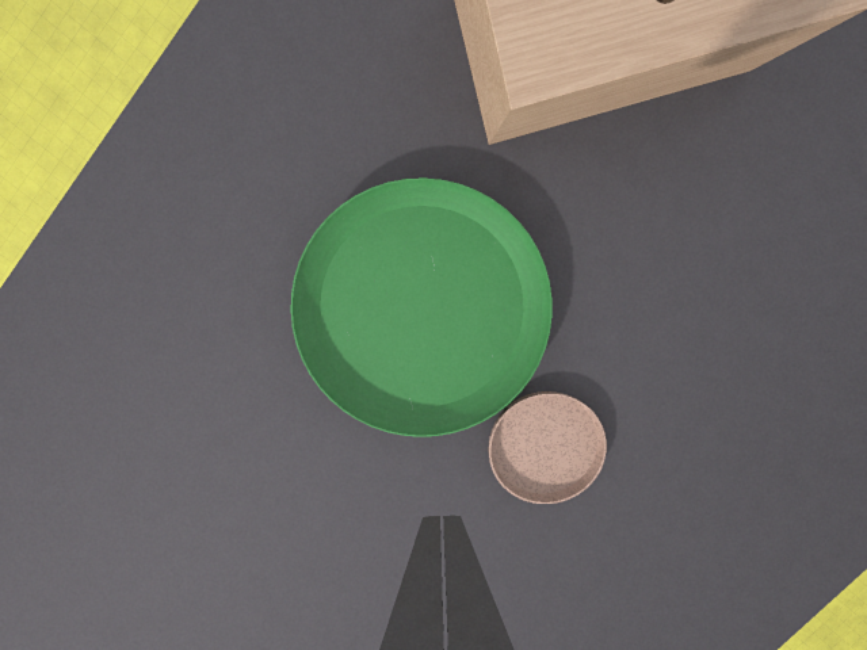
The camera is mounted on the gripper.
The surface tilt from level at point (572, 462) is 0 degrees.
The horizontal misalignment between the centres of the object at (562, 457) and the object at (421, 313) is 11.9 cm.
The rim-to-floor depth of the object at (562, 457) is 0.9 cm.
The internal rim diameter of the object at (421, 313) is 15.0 cm.
